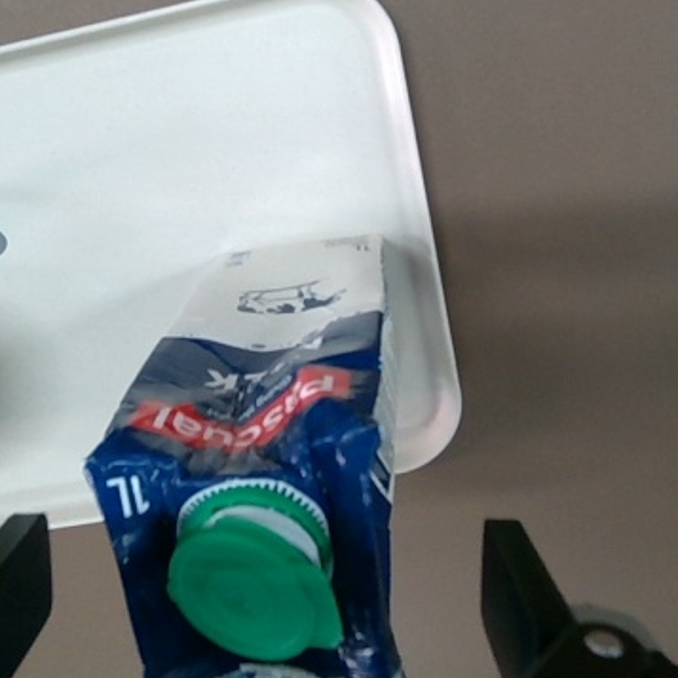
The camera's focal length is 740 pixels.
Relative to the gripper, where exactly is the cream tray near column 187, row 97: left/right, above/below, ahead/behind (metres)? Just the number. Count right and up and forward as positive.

-0.045, +0.115, +0.164

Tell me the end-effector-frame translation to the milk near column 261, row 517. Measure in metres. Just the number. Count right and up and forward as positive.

-0.001, +0.016, -0.023

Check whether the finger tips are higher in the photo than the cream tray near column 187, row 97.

no

